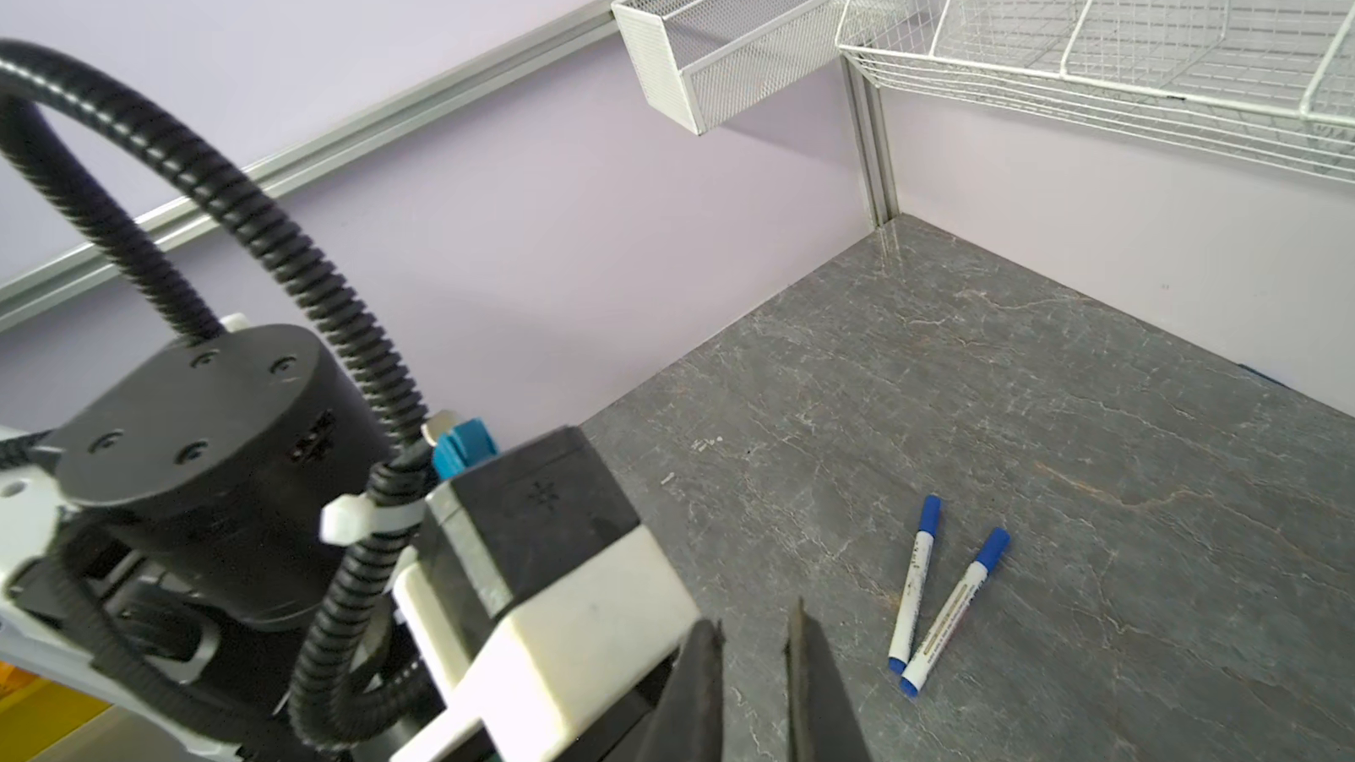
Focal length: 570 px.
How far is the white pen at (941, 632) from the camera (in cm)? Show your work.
Physical span: about 13.9 cm
Endpoints: (904, 692), (1005, 530)
Span in pixels = sqrt((1005 - 904)^2 + (692 - 530)^2) = 191 px
Distance = focal length * physical span / span in pixels = 570 * 13.9 / 191 = 41.5 cm
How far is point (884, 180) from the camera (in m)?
0.832
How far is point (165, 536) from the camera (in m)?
0.134
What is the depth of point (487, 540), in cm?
9.5
